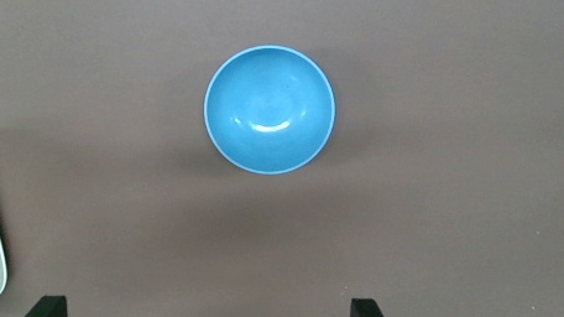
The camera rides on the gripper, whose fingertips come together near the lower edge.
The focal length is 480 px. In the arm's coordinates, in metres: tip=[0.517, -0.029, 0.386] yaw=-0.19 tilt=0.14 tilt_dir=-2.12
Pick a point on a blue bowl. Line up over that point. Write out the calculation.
Blue bowl: pixel (269, 98)
Going straight down, the gripper lands at: (248, 110)
Gap right in the picture ≈ 0.023 m
Gap up in the picture ≈ 0.013 m
Picture right, in the arm's axes = (cos(yaw), sin(yaw)) = (cos(-0.19), sin(-0.19)) = (0.982, -0.189)
Picture up, in the arm's axes = (-sin(yaw), cos(yaw)) = (0.189, 0.982)
Move = gap right · picture right + gap up · picture up = 0.023 · (0.982, -0.189) + 0.013 · (0.189, 0.982) = (0.025, 0.008) m
New position = tip + move = (0.517, -0.029) + (0.025, 0.008) = (0.542, -0.021) m
Distance to move = √(0.025² + 0.008²) = 0.026 m
Lined up to begin with (within 0.02 m)? 0.026 ≥ 0.02, so no
